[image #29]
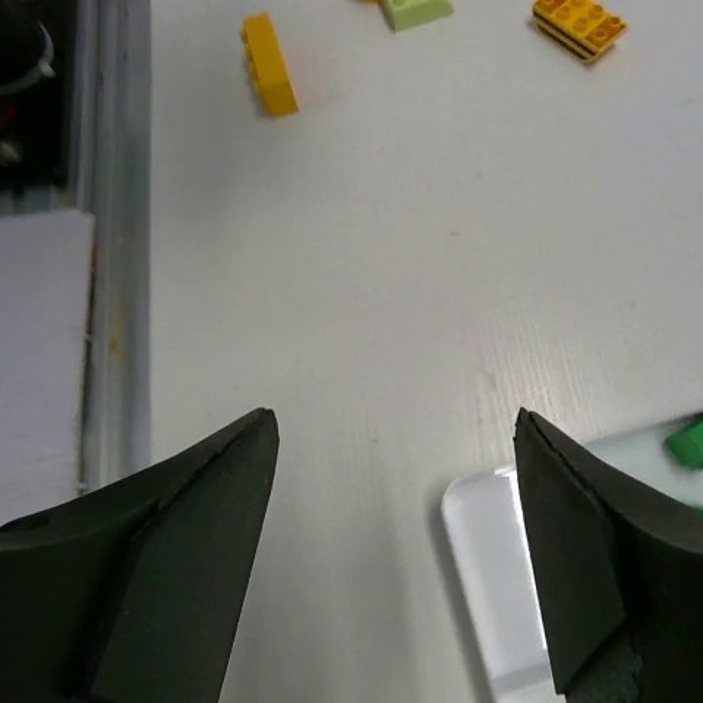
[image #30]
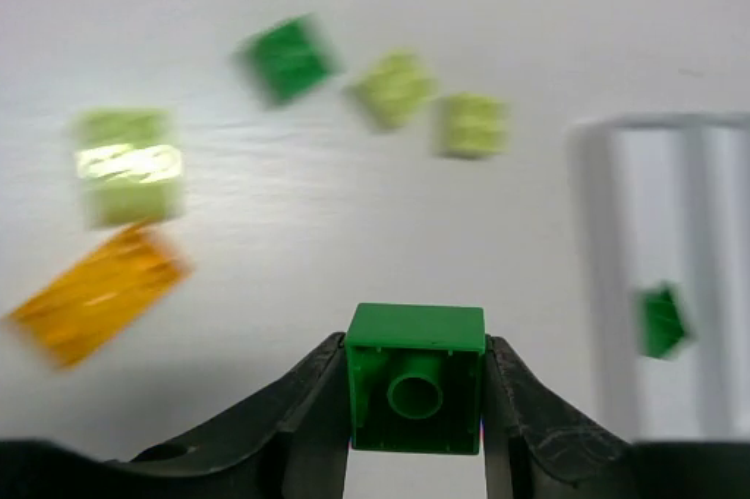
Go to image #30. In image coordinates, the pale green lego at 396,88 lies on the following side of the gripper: left.
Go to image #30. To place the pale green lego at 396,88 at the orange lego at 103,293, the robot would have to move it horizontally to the left in the image.
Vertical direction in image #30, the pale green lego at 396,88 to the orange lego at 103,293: down.
